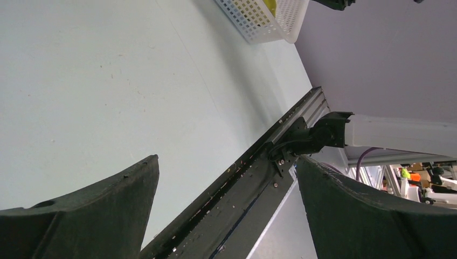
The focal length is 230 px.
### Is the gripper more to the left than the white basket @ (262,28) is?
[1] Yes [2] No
1

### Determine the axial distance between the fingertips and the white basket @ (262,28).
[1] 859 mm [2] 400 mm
2

